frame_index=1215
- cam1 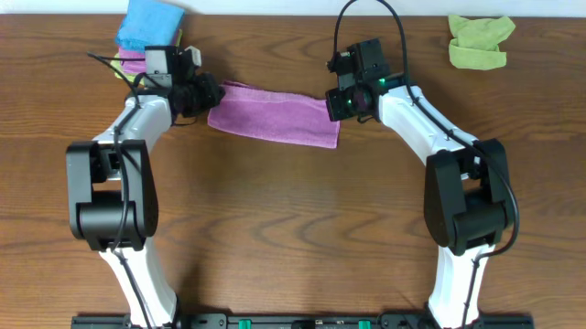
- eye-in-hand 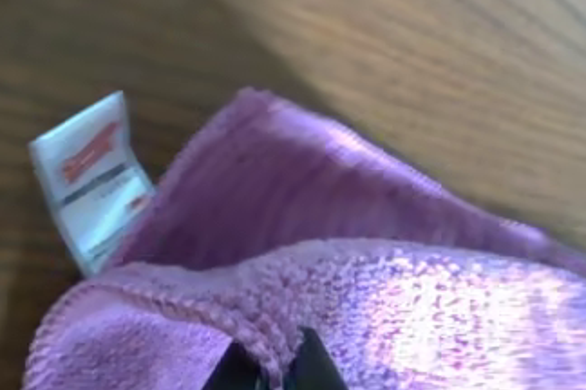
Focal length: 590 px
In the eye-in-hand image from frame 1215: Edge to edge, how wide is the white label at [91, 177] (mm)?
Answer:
22 millimetres.
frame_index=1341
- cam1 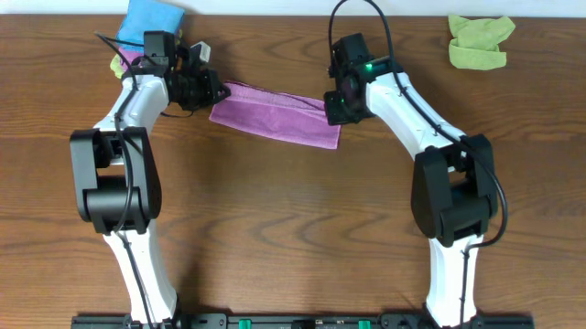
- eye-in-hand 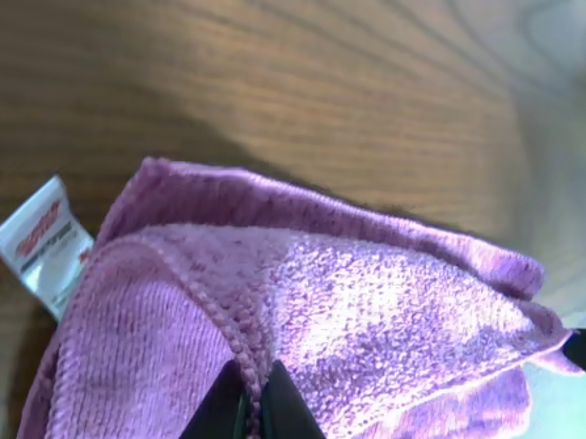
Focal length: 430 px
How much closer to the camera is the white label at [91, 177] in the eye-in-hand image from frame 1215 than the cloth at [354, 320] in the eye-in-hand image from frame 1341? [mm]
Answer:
37 millimetres.
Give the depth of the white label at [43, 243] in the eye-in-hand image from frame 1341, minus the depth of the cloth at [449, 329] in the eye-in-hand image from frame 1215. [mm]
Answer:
-63 millimetres.
